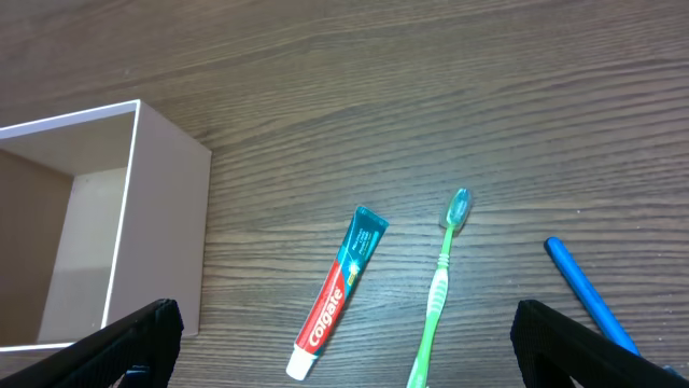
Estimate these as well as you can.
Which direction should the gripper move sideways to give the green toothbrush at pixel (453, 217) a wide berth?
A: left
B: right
A
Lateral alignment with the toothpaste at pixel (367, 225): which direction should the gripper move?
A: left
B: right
B
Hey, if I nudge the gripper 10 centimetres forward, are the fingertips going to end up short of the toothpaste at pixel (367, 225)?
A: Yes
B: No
A
